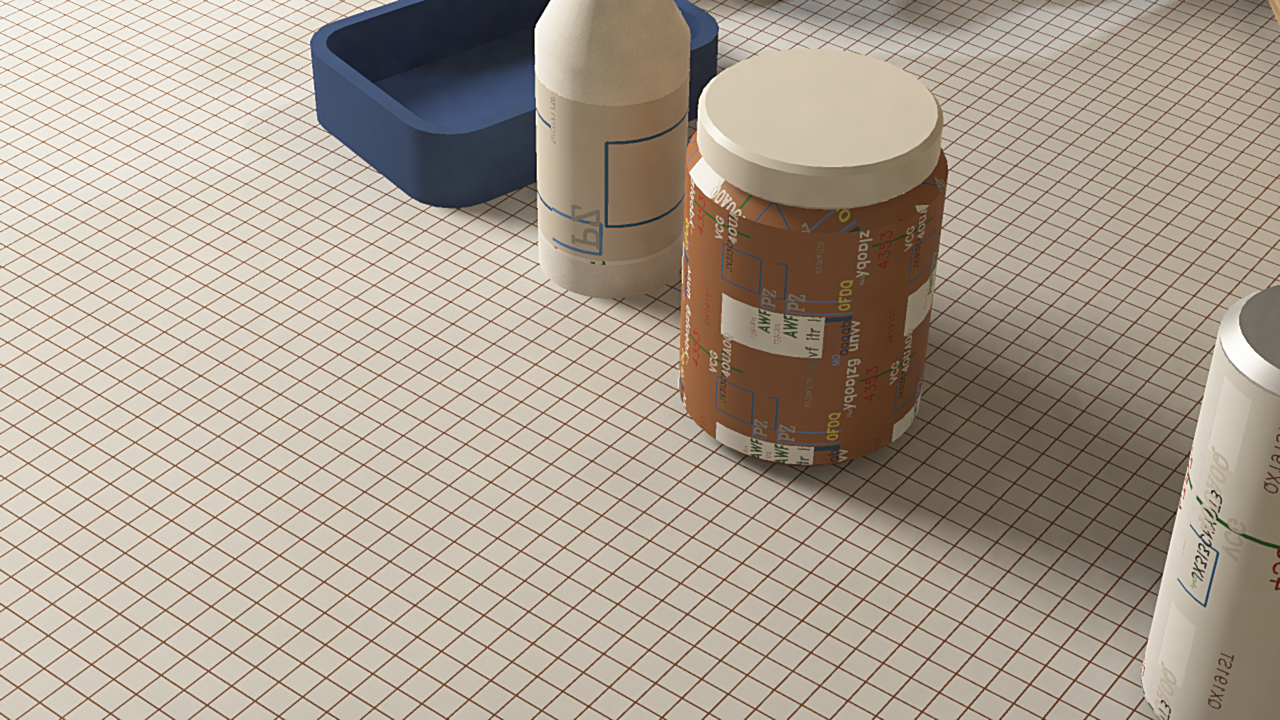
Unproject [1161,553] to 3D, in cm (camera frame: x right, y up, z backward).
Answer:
(16.5, -6.1, -65.8)

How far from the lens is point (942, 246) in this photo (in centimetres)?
79.4

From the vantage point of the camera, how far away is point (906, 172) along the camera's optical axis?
24.66 inches

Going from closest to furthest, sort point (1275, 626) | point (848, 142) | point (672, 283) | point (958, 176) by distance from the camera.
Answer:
point (1275, 626) → point (848, 142) → point (672, 283) → point (958, 176)

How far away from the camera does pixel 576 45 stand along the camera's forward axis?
70.7 centimetres

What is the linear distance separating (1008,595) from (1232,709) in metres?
0.088

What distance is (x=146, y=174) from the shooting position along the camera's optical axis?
0.826 m

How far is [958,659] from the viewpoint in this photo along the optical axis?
61.9 centimetres

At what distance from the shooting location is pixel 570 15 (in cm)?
70.8

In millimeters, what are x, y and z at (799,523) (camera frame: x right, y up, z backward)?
(51, -52, -667)

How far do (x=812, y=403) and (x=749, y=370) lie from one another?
0.023 m

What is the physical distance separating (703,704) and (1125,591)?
0.461ft

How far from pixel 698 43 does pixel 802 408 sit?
0.234 metres

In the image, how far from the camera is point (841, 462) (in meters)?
0.688

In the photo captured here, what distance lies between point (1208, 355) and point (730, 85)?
0.212 m

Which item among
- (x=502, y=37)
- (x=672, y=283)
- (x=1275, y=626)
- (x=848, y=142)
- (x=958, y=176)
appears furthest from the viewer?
(x=502, y=37)

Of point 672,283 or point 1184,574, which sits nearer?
point 1184,574

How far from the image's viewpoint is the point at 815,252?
0.630 meters

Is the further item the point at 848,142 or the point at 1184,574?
the point at 848,142

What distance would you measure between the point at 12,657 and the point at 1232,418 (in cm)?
35.4

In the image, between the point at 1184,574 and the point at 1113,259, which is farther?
the point at 1113,259

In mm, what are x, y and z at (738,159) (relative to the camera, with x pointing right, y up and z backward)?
(30, 60, -626)

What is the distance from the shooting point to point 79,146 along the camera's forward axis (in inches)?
33.14
